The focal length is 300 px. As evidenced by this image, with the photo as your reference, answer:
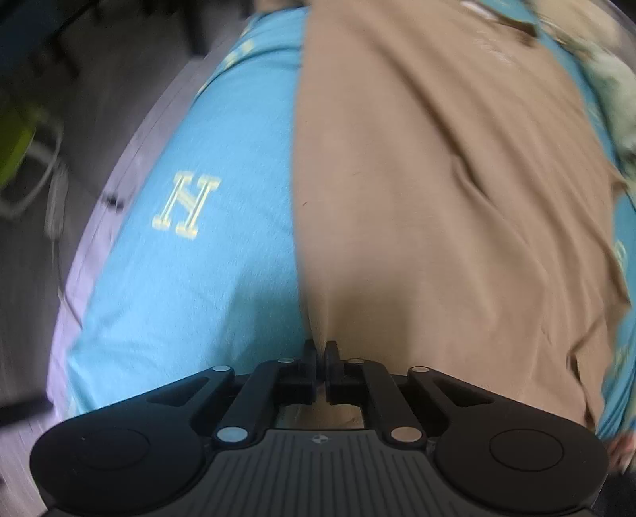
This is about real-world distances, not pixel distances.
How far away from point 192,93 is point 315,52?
62.3 cm

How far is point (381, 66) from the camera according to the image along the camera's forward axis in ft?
0.732

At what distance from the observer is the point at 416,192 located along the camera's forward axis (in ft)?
0.643

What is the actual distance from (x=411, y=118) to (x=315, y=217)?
0.415ft

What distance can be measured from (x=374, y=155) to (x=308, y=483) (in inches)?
8.07

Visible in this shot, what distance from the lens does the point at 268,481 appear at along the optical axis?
4.5cm

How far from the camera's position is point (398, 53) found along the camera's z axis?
22.3 cm

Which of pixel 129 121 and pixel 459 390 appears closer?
pixel 459 390

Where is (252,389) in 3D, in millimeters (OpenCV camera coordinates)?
(-20, 33, 81)

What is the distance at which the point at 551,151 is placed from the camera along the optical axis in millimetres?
243

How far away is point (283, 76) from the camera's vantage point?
22.5 cm

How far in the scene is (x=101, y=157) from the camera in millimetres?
582

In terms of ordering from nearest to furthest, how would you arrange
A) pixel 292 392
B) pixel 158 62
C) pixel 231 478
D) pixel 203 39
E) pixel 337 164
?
1. pixel 231 478
2. pixel 292 392
3. pixel 337 164
4. pixel 203 39
5. pixel 158 62

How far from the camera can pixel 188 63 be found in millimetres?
661

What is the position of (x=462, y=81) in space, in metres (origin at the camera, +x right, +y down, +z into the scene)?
(0.144, -0.200, 0.229)

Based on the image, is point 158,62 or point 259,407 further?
point 158,62

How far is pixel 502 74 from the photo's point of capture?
251 millimetres

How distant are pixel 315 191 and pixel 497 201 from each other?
15.1cm

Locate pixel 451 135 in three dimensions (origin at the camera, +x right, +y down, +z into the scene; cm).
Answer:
(11.2, -12.2, 21.8)

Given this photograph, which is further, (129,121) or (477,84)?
(129,121)

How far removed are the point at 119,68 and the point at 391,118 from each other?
3.336 ft

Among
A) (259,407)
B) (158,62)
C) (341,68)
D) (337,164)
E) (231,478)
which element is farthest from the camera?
(158,62)

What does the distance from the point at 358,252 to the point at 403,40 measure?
0.793ft
